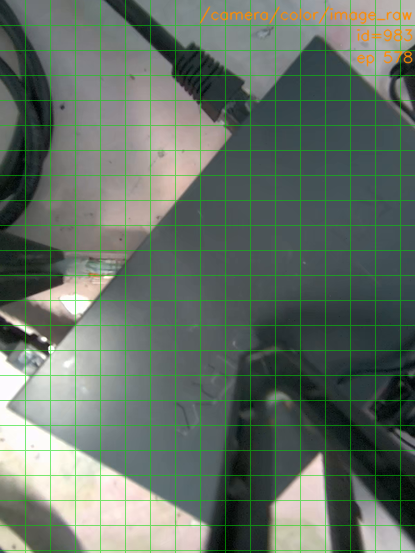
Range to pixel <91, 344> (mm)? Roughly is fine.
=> ~82 millimeters
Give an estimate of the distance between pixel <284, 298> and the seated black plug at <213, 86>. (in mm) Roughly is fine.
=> ~79 millimeters
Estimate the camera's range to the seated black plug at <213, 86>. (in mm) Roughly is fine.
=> ~78 millimeters
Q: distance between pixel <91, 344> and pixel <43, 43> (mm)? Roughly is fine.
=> ~118 millimeters
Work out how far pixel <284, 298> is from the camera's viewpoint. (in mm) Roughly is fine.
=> ~91 millimeters
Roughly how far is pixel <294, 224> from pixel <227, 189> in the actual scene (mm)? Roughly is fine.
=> ~27 millimeters
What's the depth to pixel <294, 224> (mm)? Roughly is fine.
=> ~89 millimeters
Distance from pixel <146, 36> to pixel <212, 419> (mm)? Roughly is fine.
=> ~140 millimeters
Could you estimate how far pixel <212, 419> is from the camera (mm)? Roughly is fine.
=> ~94 millimeters
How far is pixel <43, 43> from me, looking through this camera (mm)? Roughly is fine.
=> ~83 millimeters
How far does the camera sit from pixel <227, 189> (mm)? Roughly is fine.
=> ~83 millimeters
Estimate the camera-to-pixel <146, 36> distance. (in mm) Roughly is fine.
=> ~73 millimeters
